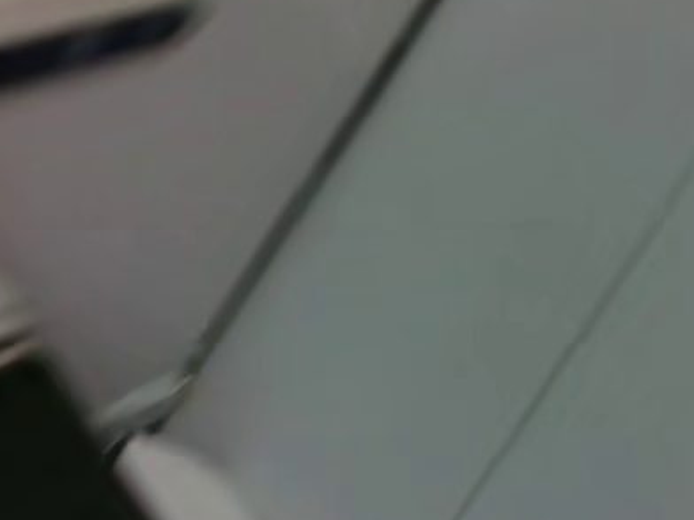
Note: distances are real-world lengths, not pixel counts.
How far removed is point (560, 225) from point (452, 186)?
0.081 m

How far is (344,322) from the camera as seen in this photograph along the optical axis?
68.1cm

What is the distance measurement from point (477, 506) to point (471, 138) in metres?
0.220

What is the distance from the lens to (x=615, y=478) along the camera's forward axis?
53.6 cm

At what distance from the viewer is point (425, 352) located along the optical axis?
63.6 cm

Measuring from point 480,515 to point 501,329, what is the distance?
0.105 metres

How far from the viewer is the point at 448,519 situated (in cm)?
60.0

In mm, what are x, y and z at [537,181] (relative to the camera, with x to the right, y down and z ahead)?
(109, -45, 613)

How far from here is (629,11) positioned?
0.599 metres

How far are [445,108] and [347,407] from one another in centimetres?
19.6

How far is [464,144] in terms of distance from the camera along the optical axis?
25.68 inches

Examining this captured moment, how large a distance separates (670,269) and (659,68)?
114 mm

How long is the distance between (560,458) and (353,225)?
0.706ft

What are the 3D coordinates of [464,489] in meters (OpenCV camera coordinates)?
(0.066, 0.130, 0.598)

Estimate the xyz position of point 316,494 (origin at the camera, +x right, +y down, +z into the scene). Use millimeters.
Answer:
(-20, 147, 666)

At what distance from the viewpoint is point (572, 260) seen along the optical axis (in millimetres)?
588

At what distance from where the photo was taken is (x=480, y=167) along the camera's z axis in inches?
25.21

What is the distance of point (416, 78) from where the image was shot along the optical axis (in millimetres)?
687
